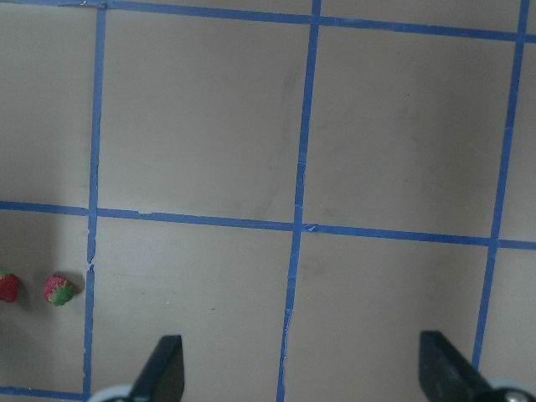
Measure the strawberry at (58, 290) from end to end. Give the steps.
Real size: about 3.4 cm
Edge pixels: (46, 281), (70, 299)
Apparent size = sqrt((70 - 46)^2 + (299 - 281)^2) = 30 px
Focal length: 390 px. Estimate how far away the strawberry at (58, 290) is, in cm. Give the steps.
Distance = focal length * real size / apparent size = 390 * 3.4 / 30 = 44.2 cm
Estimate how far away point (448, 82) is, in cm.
44.4
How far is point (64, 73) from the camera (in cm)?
44.2
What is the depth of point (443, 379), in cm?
12.5
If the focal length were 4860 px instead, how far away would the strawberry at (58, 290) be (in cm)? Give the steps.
Distance = focal length * real size / apparent size = 4860 * 3.4 / 30 = 550.8 cm
